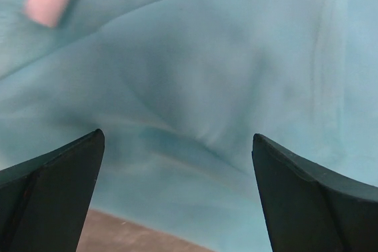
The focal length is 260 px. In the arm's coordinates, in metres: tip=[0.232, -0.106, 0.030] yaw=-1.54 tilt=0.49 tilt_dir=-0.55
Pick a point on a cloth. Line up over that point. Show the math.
Cloth: at (228, 67)
Going straight down, the gripper lands at: (168, 121)
Offset right in the image: about 0.038 m
Offset up in the image: about 0.034 m
Image right, in the arm's axes = (cos(yaw), sin(yaw)) = (cos(-1.54), sin(-1.54)) = (0.031, -1.000)
Image up, in the arm's axes = (-sin(yaw), cos(yaw)) = (1.000, 0.031)
Move = offset right * image right + offset up * image up = 0.038 * (0.031, -1.000) + 0.034 * (1.000, 0.031) = (0.035, -0.037) m
Goal = tip + move = (0.232, -0.106) + (0.035, -0.037) = (0.267, -0.143) m
Distance to move = sqrt(0.035^2 + (-0.037)^2) = 0.051 m
Lined up already (within 0.02 m)? 0.051 >= 0.02, so no
